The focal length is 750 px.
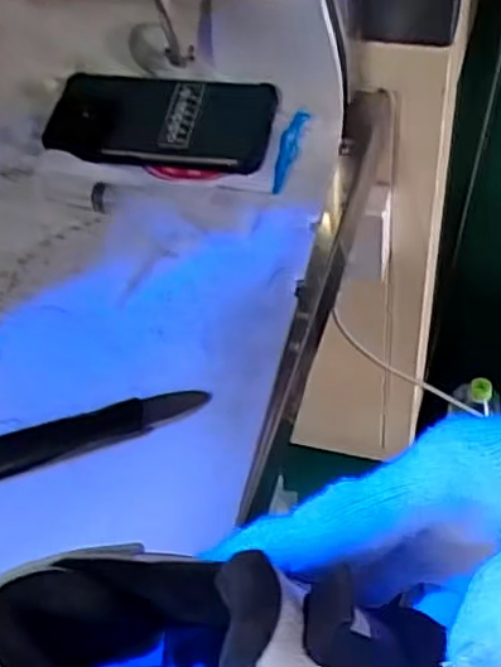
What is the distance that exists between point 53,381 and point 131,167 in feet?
0.598

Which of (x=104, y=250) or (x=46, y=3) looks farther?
(x=46, y=3)

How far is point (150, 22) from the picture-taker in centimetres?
62.6

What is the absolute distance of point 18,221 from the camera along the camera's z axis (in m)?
0.567

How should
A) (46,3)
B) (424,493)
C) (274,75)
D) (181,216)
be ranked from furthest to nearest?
(46,3) → (274,75) → (181,216) → (424,493)

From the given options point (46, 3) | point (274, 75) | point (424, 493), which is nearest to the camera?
point (424, 493)

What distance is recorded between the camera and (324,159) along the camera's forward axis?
0.586 metres

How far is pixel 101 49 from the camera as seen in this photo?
2.134ft

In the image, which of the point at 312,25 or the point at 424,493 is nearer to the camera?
the point at 424,493

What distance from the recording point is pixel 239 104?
59.3 cm

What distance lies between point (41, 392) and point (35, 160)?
198 mm

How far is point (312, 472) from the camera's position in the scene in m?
1.101

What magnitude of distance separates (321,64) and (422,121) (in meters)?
0.128

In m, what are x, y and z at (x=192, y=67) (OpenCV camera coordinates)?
(-0.041, -0.194, 0.599)

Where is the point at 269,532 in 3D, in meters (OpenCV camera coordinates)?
(0.007, 0.069, 0.252)

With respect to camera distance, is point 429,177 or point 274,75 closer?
point 274,75

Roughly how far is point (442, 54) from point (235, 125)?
170 mm

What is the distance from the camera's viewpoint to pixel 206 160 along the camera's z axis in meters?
0.567

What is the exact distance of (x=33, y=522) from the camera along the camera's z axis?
0.422 m

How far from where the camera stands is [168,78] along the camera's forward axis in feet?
2.027

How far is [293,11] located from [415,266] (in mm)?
287

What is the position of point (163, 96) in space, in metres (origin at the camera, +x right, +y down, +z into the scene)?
(-0.064, -0.178, 0.616)

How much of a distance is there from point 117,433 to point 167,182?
0.206 metres
